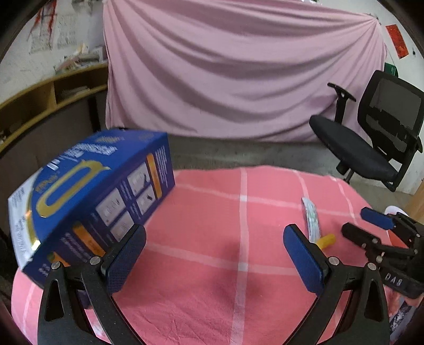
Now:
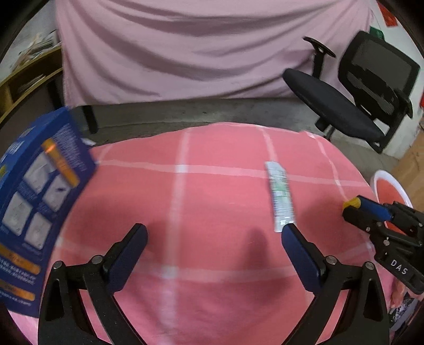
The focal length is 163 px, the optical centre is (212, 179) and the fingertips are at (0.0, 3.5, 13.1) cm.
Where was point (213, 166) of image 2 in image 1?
[265, 198]
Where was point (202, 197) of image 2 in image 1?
[259, 219]
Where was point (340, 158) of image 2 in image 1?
[355, 197]
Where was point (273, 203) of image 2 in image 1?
[307, 227]
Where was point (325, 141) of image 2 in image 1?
[344, 183]
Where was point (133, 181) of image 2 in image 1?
[206, 203]
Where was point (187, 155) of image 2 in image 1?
[245, 188]
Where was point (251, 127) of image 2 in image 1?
[290, 171]
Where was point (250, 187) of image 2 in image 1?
[291, 215]
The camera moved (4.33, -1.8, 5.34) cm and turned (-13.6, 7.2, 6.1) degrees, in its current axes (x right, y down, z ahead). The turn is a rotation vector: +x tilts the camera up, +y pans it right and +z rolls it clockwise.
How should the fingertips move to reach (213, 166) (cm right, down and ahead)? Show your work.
Same point in image 1: (265, 198)
Lens distortion: too large to triangulate
Depth ~ 16.5 cm
Right of the camera = (x - centre x) * depth / focal length = (213 - 212) * 16.5 / 163 = 0.1 cm
Down from the camera = (y - centre y) * depth / focal length = (166 - 179) * 16.5 / 163 = -1.3 cm
Offset = (right, down, depth) - fingertips = (0.1, -1.3, 16.5) - (0.0, 3.5, 13.1) = (0.1, -4.8, 3.4) cm
Between the fingers? no
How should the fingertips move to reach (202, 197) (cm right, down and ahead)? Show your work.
Same point in image 1: (259, 219)
Lens distortion: too large to triangulate
Depth ~ 13.9 cm
Right of the camera = (x - centre x) * depth / focal length = (202 - 212) * 13.9 / 163 = -0.9 cm
Down from the camera = (y - centre y) * depth / focal length = (197 - 179) * 13.9 / 163 = 1.5 cm
Offset = (right, down, depth) - fingertips = (-0.9, 1.5, 13.9) - (0.0, 3.5, 13.1) = (-0.9, -2.0, 0.8) cm
Between the fingers? maybe
